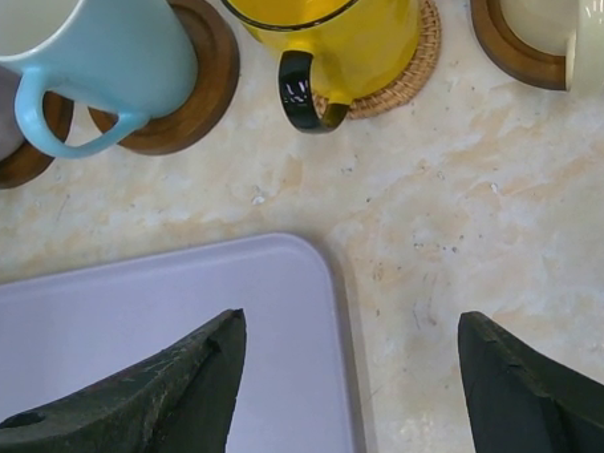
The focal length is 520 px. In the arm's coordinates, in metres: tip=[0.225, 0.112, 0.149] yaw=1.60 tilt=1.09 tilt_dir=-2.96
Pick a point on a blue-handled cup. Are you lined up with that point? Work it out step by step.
Blue-handled cup: at (53, 4)
Going straight down, the gripper lands at: (425, 338)
Offset right in the image ~ -0.178 m
Offset up in the image ~ 0.170 m
Image right, in the arm's axes = (cos(yaw), sin(yaw)) = (cos(1.60), sin(1.60)) = (-0.029, 1.000)
Image up, in the arm's axes = (-sin(yaw), cos(yaw)) = (-1.000, -0.029)
Move = offset right * image right + offset up * image up = -0.178 * (-0.029, 1.000) + 0.170 * (-1.000, -0.029) = (-0.165, -0.183) m
Goal = tip + move = (0.225, 0.112) + (-0.165, -0.183) = (0.060, -0.071) m
Distance to move = sqrt((-0.165)**2 + (-0.183)**2) = 0.246 m
Lined up (within 0.02 m)? 0.246 >= 0.02, so no
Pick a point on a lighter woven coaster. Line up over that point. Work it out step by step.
Lighter woven coaster: at (401, 90)
Going straight down, the gripper lands at: (425, 338)
Offset right in the image ~ -0.008 m
Offset up in the image ~ 0.136 m
Image right, in the arm's axes = (cos(yaw), sin(yaw)) = (cos(1.60), sin(1.60)) = (-0.029, 1.000)
Image up, in the arm's axes = (-sin(yaw), cos(yaw)) = (-1.000, -0.029)
Move = offset right * image right + offset up * image up = -0.008 * (-0.029, 1.000) + 0.136 * (-1.000, -0.029) = (-0.136, -0.012) m
Goal = tip + move = (0.225, 0.112) + (-0.136, -0.012) = (0.089, 0.100) m
Distance to move = sqrt((-0.136)**2 + (-0.012)**2) = 0.137 m
Lined up already (within 0.02 m)? 0.137 >= 0.02, so no
